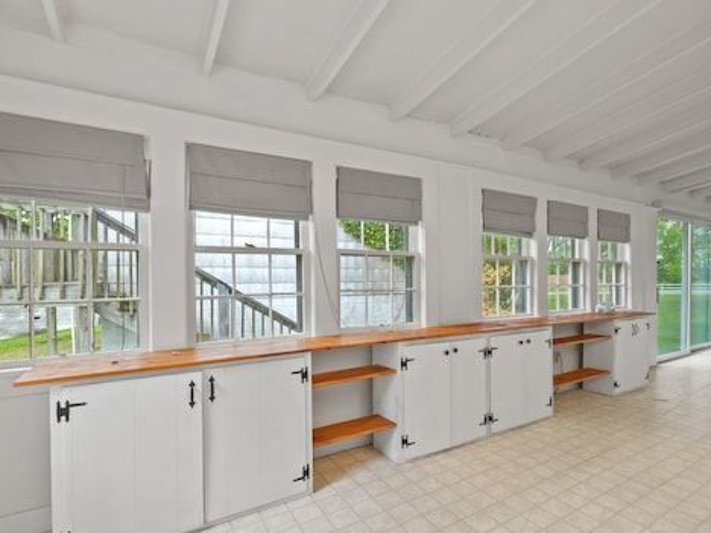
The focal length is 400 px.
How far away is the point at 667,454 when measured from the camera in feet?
9.81

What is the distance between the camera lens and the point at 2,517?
8.28ft

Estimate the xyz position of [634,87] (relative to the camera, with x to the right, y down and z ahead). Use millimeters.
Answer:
(2482, -1582, 3399)

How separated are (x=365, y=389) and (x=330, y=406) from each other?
34 cm

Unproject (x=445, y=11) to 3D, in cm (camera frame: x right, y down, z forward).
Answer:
(60, -163, 263)

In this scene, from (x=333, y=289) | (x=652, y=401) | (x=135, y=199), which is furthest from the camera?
(x=652, y=401)

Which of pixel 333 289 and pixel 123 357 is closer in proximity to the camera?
pixel 123 357

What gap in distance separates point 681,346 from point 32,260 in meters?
9.21

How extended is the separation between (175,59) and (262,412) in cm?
253

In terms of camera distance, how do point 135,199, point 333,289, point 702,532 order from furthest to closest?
point 333,289, point 135,199, point 702,532

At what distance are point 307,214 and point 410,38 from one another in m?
1.51

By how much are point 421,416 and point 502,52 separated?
292 cm

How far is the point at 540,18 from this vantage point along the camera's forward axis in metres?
2.66

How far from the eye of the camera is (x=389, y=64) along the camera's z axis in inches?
128

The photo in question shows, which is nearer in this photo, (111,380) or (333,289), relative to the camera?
(111,380)

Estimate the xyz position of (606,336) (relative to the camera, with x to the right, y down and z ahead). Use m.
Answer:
(3.20, 0.89, 4.73)

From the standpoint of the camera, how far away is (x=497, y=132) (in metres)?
4.41

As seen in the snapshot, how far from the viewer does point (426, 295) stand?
393 cm

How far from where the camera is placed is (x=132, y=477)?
2315 millimetres

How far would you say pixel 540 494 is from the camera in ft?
8.35

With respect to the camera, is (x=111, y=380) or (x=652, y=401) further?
(x=652, y=401)

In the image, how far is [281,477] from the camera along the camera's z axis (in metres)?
2.69

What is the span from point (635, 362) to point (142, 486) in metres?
5.47
